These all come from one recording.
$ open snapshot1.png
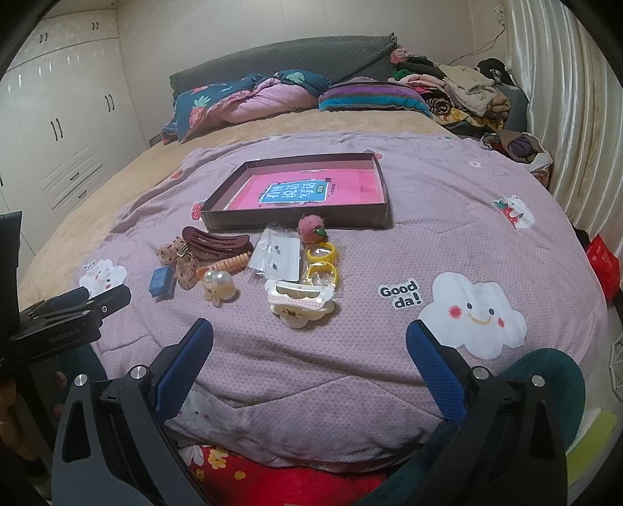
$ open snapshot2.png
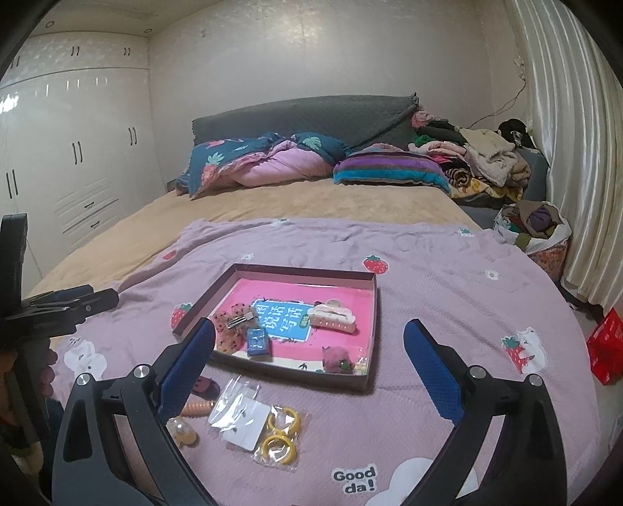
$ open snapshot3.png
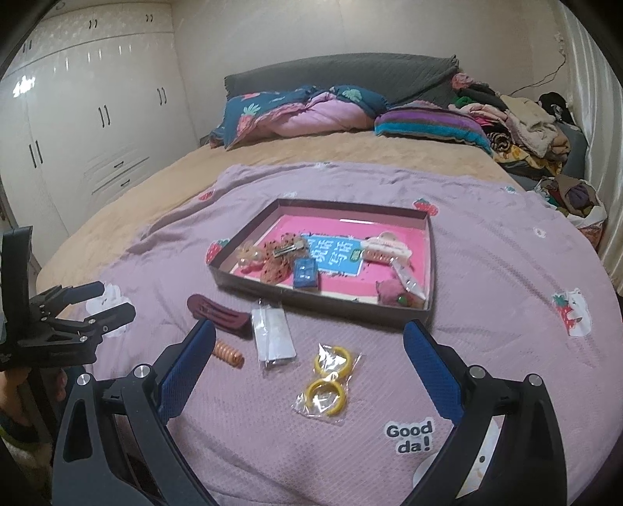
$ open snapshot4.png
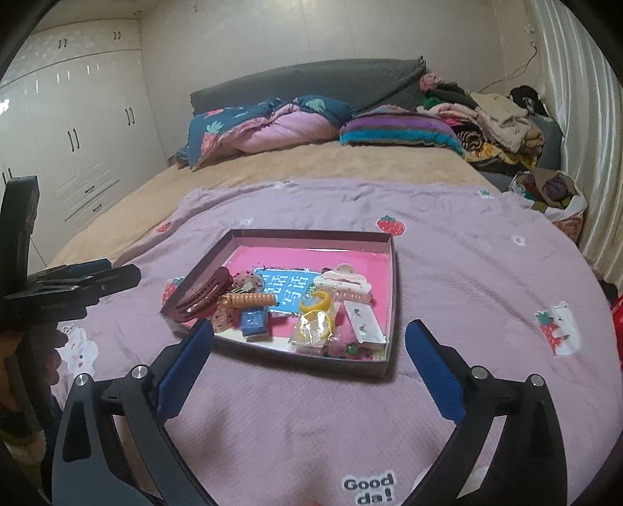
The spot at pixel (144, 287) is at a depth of 39.1 centimeters.
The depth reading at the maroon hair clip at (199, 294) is 30.8 centimeters.
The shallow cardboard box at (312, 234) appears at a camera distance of 41.1 centimeters.
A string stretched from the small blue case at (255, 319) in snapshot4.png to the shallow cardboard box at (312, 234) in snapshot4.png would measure 19.0 centimeters.
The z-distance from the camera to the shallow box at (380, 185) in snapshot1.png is 38.7 centimeters.
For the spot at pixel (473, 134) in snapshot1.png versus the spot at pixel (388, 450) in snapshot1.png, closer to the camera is the spot at pixel (388, 450) in snapshot1.png.
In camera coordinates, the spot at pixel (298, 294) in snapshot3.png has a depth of 27.7 centimeters.
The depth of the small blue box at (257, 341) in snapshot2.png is 32.4 centimeters.
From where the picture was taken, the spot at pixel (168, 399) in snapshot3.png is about 6.2 centimeters away.
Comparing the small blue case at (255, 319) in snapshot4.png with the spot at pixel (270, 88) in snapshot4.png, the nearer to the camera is the small blue case at (255, 319) in snapshot4.png.
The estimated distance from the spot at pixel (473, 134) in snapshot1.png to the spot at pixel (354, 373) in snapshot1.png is 186.8 centimeters.
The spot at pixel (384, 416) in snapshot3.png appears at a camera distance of 17.8 centimeters.
